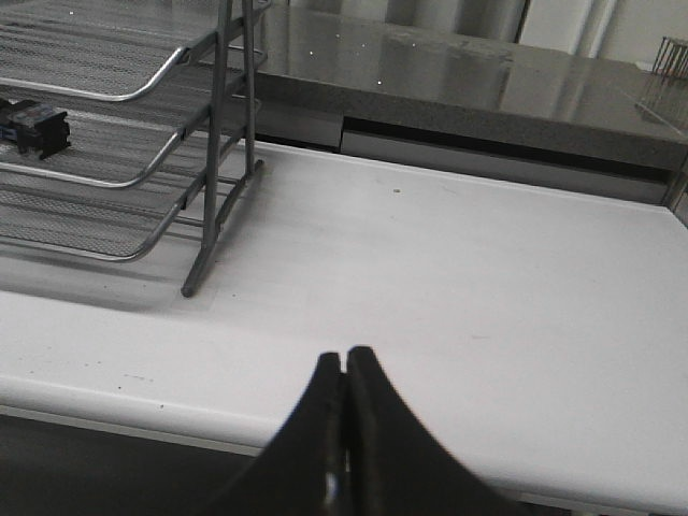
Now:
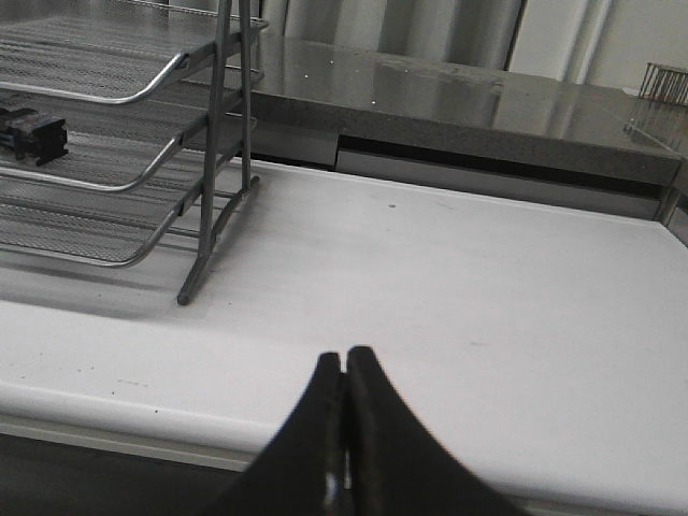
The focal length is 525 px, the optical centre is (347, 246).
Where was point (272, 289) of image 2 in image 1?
[275, 280]
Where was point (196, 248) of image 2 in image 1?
[200, 238]
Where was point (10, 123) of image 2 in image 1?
[11, 116]
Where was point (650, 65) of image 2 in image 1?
[665, 39]
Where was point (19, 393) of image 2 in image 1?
[29, 388]
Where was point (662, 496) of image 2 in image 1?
[655, 494]
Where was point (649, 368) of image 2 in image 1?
[648, 362]
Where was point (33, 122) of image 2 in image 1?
[35, 115]
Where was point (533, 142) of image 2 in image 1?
[541, 125]
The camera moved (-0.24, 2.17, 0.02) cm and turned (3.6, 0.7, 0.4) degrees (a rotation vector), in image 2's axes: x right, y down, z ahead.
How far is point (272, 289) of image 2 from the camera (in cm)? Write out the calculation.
Same point in image 1: (275, 280)
Lens distortion: small
Corrected for the turn = (275, 280) rotated by (-3.6, -0.7, -0.4) degrees = (268, 314)
Disparity in y = 314 - 289 = 25 px
Pixels from centre = 314 - 246 = 68 px
Depth = (focal length * move down - pixels from centre * move ahead) / disparity = (525 * 2.17 - 68 * 0.02) / 25 = (1139.25 - 1.36) / 25 = 1137.89 / 25 = 45.5 cm
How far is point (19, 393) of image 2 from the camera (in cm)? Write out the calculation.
Same point in image 1: (29, 388)
Lens distortion: small
Corrected for the turn = (29, 388) rotated by (-3.6, -0.7, -0.4) degrees = (15, 428)
Disparity in y = 428 - 393 = 35 px
Pixels from centre = 428 - 246 = 182 px
Depth = (focal length * move down - pixels from centre * move ahead) / disparity = (525 * 2.17 - 182 * 0.02) / 35 = (1139.25 - 3.64) / 35 = 1135.61 / 35 = 32.4 cm
